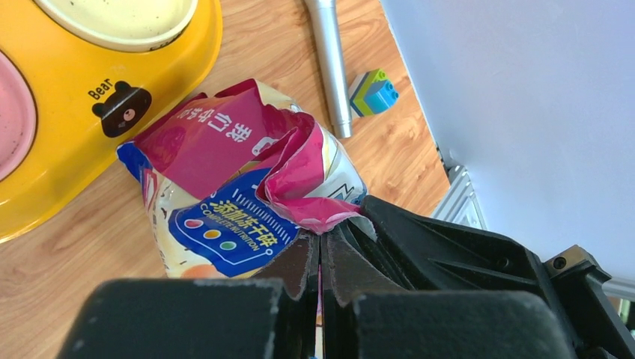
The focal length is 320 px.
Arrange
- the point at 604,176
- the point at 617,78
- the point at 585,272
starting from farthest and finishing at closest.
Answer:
1. the point at 604,176
2. the point at 617,78
3. the point at 585,272

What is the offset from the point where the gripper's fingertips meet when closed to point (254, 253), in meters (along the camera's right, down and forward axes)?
(-0.050, 0.036, 0.092)

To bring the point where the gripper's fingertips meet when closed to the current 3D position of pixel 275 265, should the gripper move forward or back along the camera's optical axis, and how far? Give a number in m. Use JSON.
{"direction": "back", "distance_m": 0.061}

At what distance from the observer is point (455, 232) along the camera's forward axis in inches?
6.02

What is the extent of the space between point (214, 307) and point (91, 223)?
336 millimetres

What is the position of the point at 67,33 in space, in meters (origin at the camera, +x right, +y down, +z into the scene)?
(-0.199, -0.116, 0.248)

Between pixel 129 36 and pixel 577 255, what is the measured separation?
1.147 ft

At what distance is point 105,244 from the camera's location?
0.305 meters

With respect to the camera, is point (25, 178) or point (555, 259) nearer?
point (555, 259)

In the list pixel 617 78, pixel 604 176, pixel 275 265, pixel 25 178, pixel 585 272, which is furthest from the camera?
pixel 604 176

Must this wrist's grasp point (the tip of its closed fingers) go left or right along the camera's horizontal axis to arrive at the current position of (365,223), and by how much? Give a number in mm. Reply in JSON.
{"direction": "right", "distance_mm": 20}

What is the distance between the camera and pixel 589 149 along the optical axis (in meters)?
0.541

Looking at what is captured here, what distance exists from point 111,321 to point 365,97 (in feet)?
1.447

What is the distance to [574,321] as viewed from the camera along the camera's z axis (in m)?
0.134

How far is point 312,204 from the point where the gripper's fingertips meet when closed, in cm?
1.8

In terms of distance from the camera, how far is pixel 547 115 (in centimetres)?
54.8

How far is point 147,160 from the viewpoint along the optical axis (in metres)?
0.270

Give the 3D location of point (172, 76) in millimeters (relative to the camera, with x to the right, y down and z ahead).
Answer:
(-143, -101, 305)

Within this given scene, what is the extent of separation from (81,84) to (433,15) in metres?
0.535

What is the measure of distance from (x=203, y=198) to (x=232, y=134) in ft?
0.190

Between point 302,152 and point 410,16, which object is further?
point 410,16

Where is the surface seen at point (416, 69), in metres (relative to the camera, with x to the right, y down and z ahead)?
(0.186, -0.226, 0.645)

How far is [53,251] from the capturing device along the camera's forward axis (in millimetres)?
280

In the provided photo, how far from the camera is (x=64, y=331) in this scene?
0.288 meters

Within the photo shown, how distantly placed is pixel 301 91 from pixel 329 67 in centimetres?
4.9

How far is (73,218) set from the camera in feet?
0.947

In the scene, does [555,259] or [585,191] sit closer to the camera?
[555,259]
